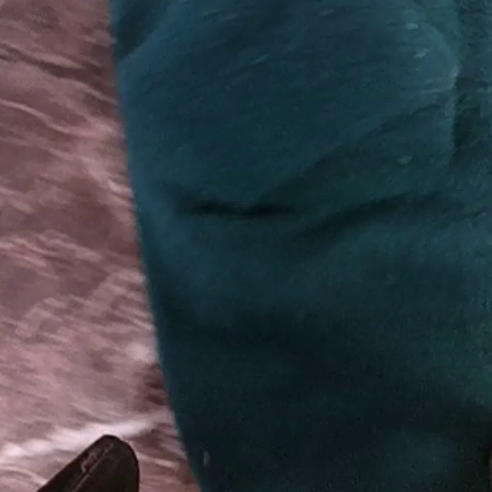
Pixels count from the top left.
if the hand moves 0.7 cm straight ahead, does it still fall short of the teal sock at (x=360, y=248)
Answer:
Yes
Say whether I should move up or down, in my camera's view, to point at the teal sock at (x=360, y=248).
Answer:
Move up in the image.
